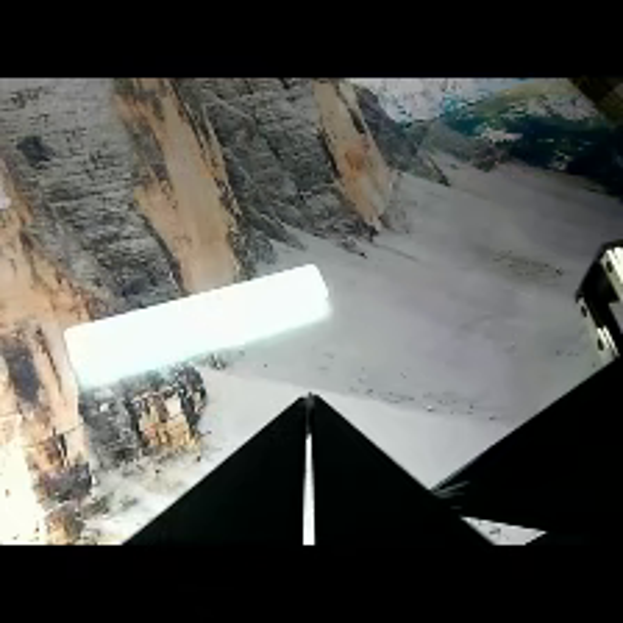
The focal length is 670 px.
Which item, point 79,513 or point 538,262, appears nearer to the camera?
point 79,513

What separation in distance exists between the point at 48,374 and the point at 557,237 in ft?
2.04

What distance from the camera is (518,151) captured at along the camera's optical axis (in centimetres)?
88.5

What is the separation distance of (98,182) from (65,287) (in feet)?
0.43

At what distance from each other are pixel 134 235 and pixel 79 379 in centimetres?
16.6

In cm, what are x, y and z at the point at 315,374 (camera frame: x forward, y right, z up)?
(68.7, 2.5, -5.4)

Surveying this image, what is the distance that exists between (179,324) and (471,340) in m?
0.33

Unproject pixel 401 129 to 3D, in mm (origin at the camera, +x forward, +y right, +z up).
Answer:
(849, 141, 245)

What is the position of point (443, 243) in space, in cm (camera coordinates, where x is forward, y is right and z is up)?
(79.5, 18.2, 9.4)

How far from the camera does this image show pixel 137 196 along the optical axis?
0.71 meters

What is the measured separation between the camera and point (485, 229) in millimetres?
820

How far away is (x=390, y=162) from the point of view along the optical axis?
824 millimetres

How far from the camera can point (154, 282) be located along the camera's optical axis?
0.68 metres

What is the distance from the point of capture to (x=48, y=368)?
0.62 meters

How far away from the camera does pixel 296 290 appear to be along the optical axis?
0.72 meters

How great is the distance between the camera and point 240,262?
2.349ft

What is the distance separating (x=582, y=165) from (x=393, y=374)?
435 mm

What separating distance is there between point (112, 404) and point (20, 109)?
34.5 centimetres

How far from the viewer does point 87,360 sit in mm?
629
